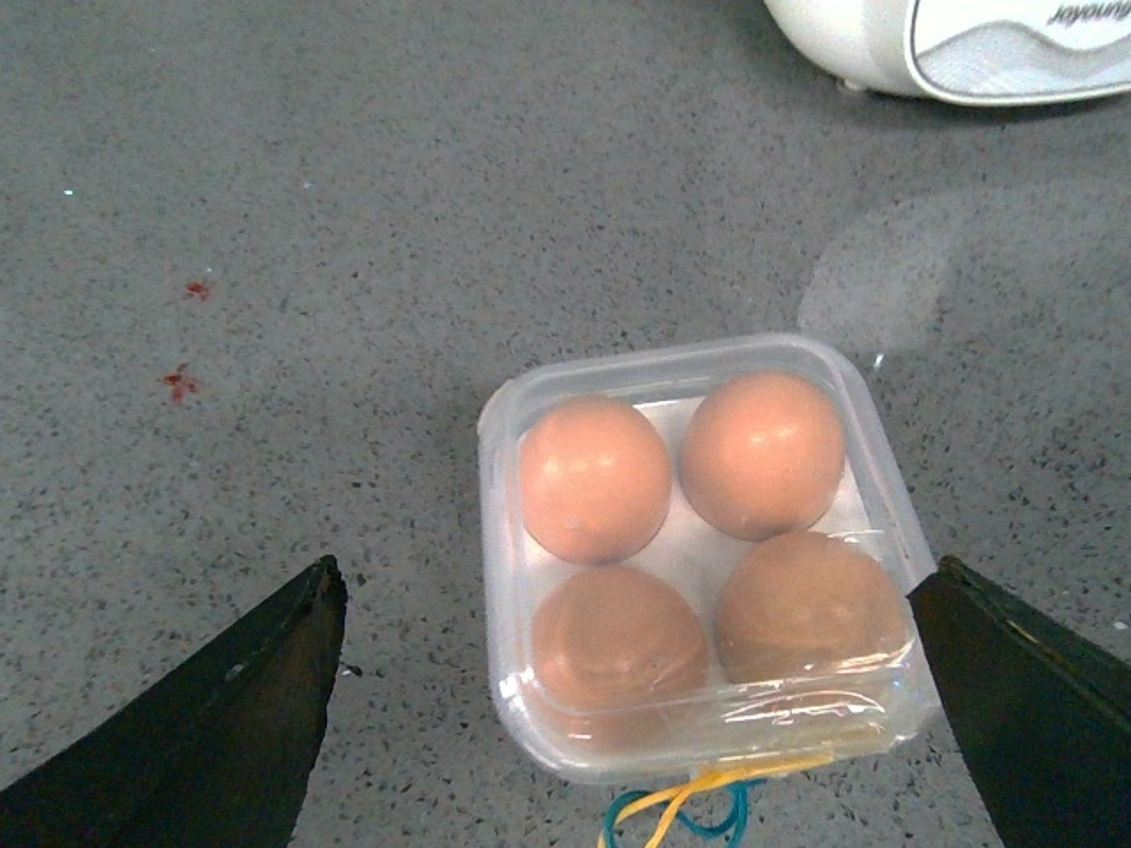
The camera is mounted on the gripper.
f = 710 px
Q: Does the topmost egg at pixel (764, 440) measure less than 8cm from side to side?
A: Yes.
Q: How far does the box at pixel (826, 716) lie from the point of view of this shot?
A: 14.3cm.
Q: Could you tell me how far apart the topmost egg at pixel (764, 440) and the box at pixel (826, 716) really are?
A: 6.1cm.
